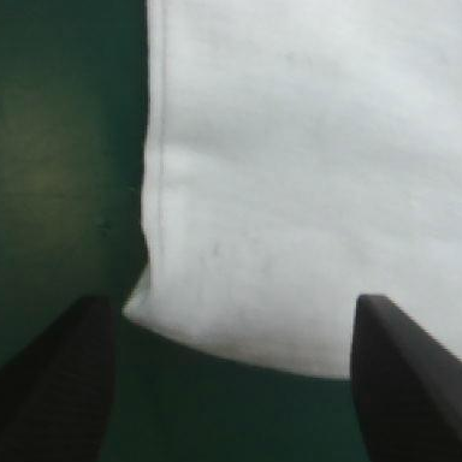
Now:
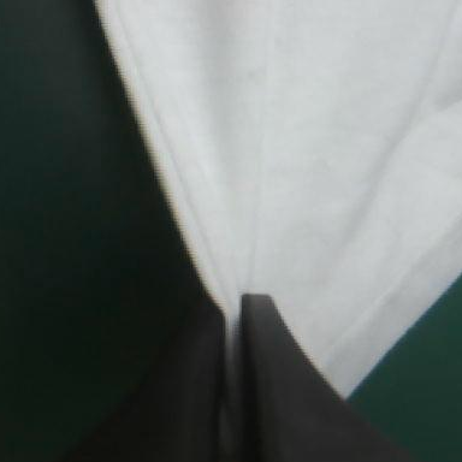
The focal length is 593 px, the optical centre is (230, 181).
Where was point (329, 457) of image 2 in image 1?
on the gripper
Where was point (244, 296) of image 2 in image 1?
on the gripper
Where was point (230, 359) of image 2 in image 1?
on the gripper
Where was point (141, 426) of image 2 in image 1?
on the gripper
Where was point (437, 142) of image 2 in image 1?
out of view
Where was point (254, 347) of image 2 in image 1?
on the gripper
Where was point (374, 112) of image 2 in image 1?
out of view
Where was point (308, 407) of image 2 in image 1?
on the gripper
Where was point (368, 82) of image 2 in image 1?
out of view
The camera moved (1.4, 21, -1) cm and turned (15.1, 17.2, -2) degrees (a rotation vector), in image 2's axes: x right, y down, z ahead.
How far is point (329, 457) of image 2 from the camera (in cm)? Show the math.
Same point in image 1: it moves with the camera, so can't triangulate
Depth ≈ 6.6 cm
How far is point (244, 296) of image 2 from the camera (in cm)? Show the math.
Same point in image 1: it moves with the camera, so can't triangulate
Depth ≈ 11.6 cm
